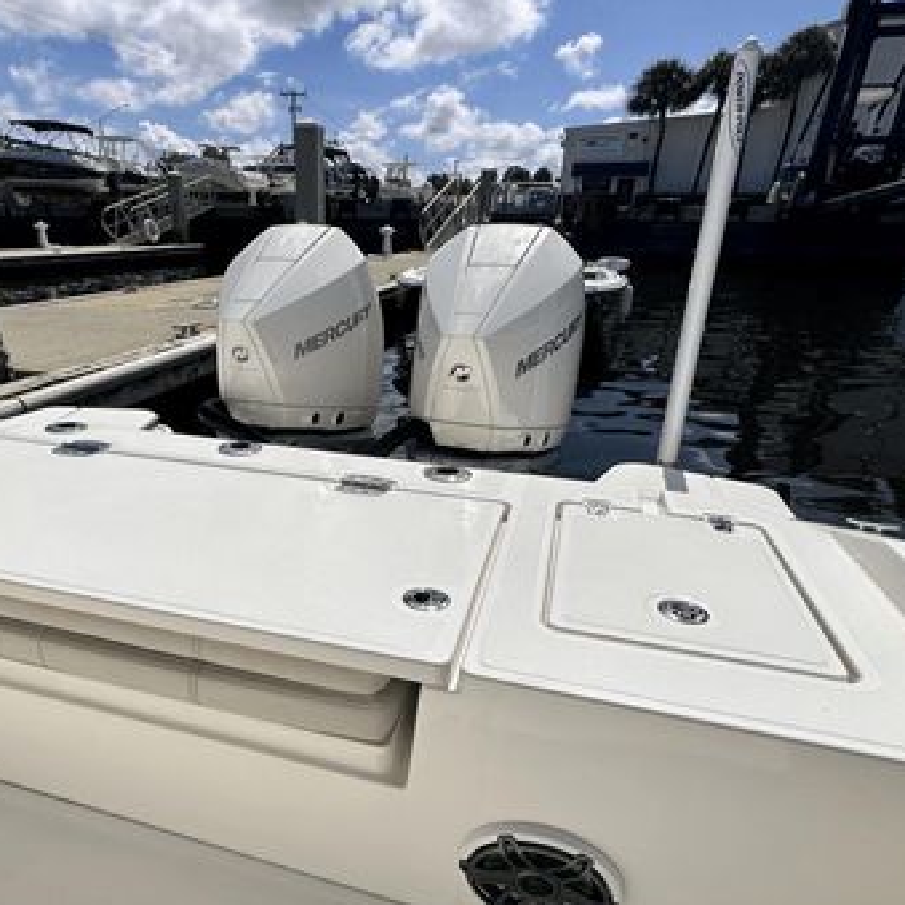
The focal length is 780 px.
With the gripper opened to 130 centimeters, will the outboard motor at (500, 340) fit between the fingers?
Yes.

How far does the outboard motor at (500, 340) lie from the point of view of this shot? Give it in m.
Around 2.396 meters.

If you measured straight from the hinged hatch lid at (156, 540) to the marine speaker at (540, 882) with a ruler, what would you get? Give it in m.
Around 0.716 meters.

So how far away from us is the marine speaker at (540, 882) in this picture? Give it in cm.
Around 103.1 centimeters.

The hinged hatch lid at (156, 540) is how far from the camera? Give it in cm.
Around 117.0 centimeters.

